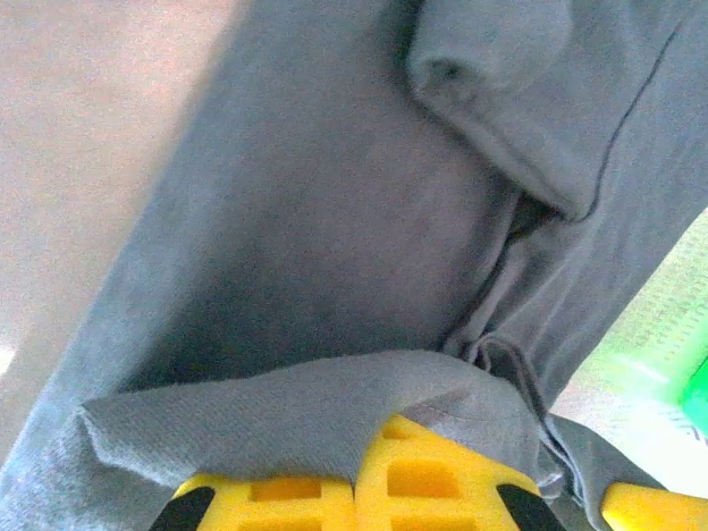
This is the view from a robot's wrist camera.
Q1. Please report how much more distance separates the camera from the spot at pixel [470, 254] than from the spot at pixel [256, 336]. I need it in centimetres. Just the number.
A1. 2.6

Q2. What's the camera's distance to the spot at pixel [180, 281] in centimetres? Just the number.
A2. 10.8

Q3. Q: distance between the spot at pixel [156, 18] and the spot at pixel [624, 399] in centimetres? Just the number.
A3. 38.2

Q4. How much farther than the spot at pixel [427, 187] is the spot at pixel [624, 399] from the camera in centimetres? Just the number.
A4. 20.0

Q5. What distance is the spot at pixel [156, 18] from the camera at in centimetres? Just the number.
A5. 8.4

